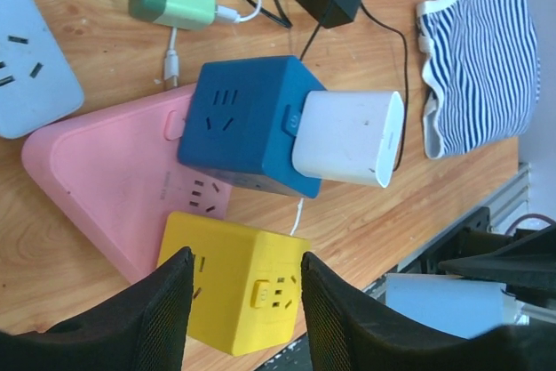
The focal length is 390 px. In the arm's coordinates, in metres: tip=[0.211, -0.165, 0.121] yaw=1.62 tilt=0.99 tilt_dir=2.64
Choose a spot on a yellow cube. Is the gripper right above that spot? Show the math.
Yellow cube: pixel (247, 258)
Going straight down, the gripper lands at: (171, 231)
Error right in the image ~ 0.017 m
Error up in the image ~ -0.008 m
Image right, in the arm's axes = (cos(yaw), sin(yaw)) = (cos(1.62), sin(1.62)) = (-0.049, 0.999)
Image up, in the arm's axes = (-sin(yaw), cos(yaw)) = (-0.999, -0.049)
Move = error right * image right + error up * image up = 0.017 * (-0.049, 0.999) + (-0.008) * (-0.999, -0.049) = (0.007, 0.017) m
New position = tip + move = (0.211, -0.165) + (0.007, 0.017) = (0.218, -0.148) m
Length of the move = sqrt(0.007**2 + 0.017**2) = 0.018 m
Lined up (within 0.02 m)? 0.018 < 0.02, so yes
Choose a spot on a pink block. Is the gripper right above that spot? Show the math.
Pink block: pixel (100, 157)
Going straight down, the gripper lands at: (171, 231)
Error right in the image ~ -0.034 m
Error up in the image ~ 0.037 m
Image right, in the arm's axes = (cos(yaw), sin(yaw)) = (cos(1.62), sin(1.62)) = (-0.049, 0.999)
Image up, in the arm's axes = (-sin(yaw), cos(yaw)) = (-0.999, -0.049)
Move = error right * image right + error up * image up = -0.034 * (-0.049, 0.999) + 0.037 * (-0.999, -0.049) = (-0.035, -0.036) m
New position = tip + move = (0.211, -0.165) + (-0.035, -0.036) = (0.176, -0.201) m
Length of the move = sqrt((-0.035)**2 + (-0.036)**2) = 0.050 m
Lined up (within 0.02 m)? 0.050 >= 0.02, so no
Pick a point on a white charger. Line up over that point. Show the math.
White charger: pixel (346, 143)
Going straight down, the gripper lands at: (171, 231)
Error right in the image ~ 0.052 m
Error up in the image ~ 0.044 m
Image right, in the arm's axes = (cos(yaw), sin(yaw)) = (cos(1.62), sin(1.62)) = (-0.049, 0.999)
Image up, in the arm's axes = (-sin(yaw), cos(yaw)) = (-0.999, -0.049)
Move = error right * image right + error up * image up = 0.052 * (-0.049, 0.999) + 0.044 * (-0.999, -0.049) = (-0.047, 0.050) m
New position = tip + move = (0.211, -0.165) + (-0.047, 0.050) = (0.164, -0.115) m
Length of the move = sqrt((-0.047)**2 + 0.050**2) = 0.069 m
Lined up to begin with (within 0.02 m)? 0.069 >= 0.02, so no
